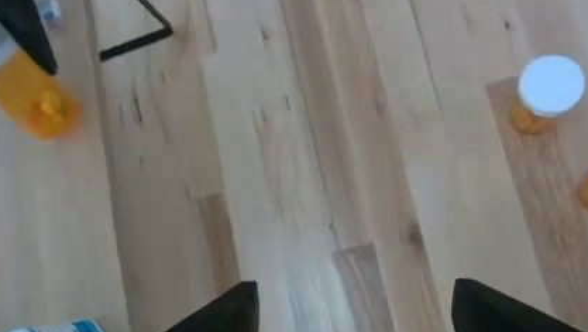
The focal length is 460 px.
Grasp planning: width of the white cap at pixel [552, 81]? 45 mm
Compute the depth of the white cap at pixel [552, 81] in camera coordinates. 339 mm
